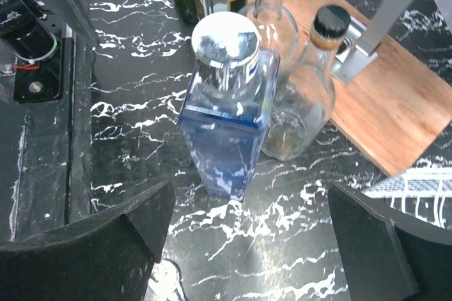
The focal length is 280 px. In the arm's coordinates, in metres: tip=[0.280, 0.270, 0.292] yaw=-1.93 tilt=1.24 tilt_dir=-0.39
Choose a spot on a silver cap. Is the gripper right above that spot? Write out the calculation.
Silver cap: at (225, 34)
Where the gripper would land: (235, 230)
Offset right in the picture ≈ -0.016 m
Offset up in the picture ≈ 0.066 m
Picture right, in the arm's axes = (cos(yaw), sin(yaw)) = (cos(-1.93), sin(-1.93)) = (-0.352, -0.936)
Picture up, in the arm's axes = (-sin(yaw), cos(yaw)) = (0.936, -0.352)
Move = offset right · picture right + offset up · picture up = -0.016 · (-0.352, -0.936) + 0.066 · (0.936, -0.352) = (0.067, -0.008) m
Goal = tip + move = (0.280, 0.270) + (0.067, -0.008) = (0.347, 0.262) m
Length of the move = √(0.067² + (-0.008)²) = 0.067 m
Lined up (within 0.02 m)? 0.067 ≥ 0.02, so no
